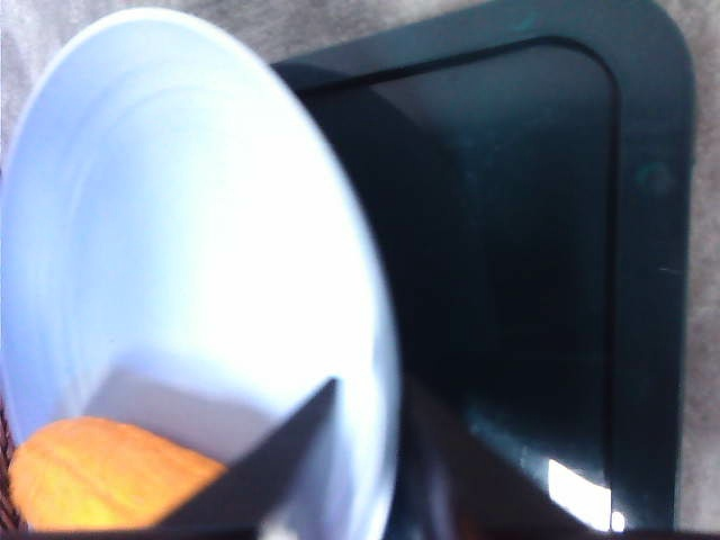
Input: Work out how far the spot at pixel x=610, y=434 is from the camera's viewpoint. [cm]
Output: 11.0 cm.
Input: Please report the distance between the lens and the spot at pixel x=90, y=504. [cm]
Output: 14.5 cm.
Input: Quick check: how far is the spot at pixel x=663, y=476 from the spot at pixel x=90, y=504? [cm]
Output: 14.7 cm.
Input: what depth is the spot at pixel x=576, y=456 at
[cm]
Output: 11.5 cm.
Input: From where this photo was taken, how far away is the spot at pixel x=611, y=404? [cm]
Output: 10.9 cm.
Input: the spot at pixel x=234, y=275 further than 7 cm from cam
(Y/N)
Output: Y.
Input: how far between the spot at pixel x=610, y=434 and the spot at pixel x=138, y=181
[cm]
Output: 16.8 cm.
